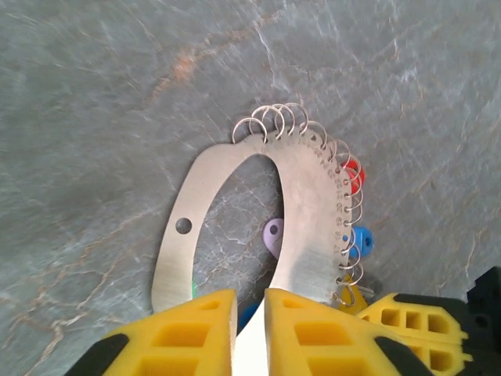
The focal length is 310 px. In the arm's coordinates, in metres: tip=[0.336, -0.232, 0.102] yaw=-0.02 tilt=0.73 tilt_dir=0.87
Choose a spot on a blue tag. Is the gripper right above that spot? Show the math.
Blue tag: at (362, 239)
Where the gripper would land: (176, 265)
Error right in the picture ≈ 0.137 m
Error up in the picture ≈ 0.008 m
Picture right, in the arm's axes = (cos(yaw), sin(yaw)) = (cos(-0.02), sin(-0.02)) = (1.000, -0.020)
Picture up, in the arm's axes = (-sin(yaw), cos(yaw)) = (0.020, 1.000)
Move = error right × picture right + error up × picture up = 0.137 × (1.000, -0.020) + 0.008 × (0.020, 1.000) = (0.137, 0.005) m
Target = tip + move = (0.336, -0.232) + (0.137, 0.005) = (0.473, -0.227) m
Length of the move = √(0.137² + 0.005²) = 0.137 m
Lined up (within 0.02 m)? 0.137 ≥ 0.02, so no
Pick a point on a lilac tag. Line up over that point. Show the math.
Lilac tag: at (273, 236)
Where the gripper would land: (176, 265)
Error right in the picture ≈ 0.065 m
Error up in the picture ≈ 0.013 m
Picture right, in the arm's axes = (cos(yaw), sin(yaw)) = (cos(-0.02), sin(-0.02)) = (1.000, -0.020)
Picture up, in the arm's axes = (-sin(yaw), cos(yaw)) = (0.020, 1.000)
Move = error right × picture right + error up × picture up = 0.065 × (1.000, -0.020) + 0.013 × (0.020, 1.000) = (0.065, 0.012) m
Target = tip + move = (0.336, -0.232) + (0.065, 0.012) = (0.401, -0.220) m
Length of the move = √(0.065² + 0.012²) = 0.066 m
Already lined up (within 0.02 m)? 0.066 ≥ 0.02, so no
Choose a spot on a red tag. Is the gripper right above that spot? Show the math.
Red tag: at (351, 173)
Where the gripper would land: (176, 265)
Error right in the picture ≈ 0.130 m
Error up in the picture ≈ 0.057 m
Picture right, in the arm's axes = (cos(yaw), sin(yaw)) = (cos(-0.02), sin(-0.02)) = (1.000, -0.020)
Picture up, in the arm's axes = (-sin(yaw), cos(yaw)) = (0.020, 1.000)
Move = error right × picture right + error up × picture up = 0.130 × (1.000, -0.020) + 0.057 × (0.020, 1.000) = (0.131, 0.054) m
Target = tip + move = (0.336, -0.232) + (0.131, 0.054) = (0.467, -0.178) m
Length of the move = √(0.131² + 0.054²) = 0.142 m
Lined up (within 0.02 m)? 0.142 ≥ 0.02, so no
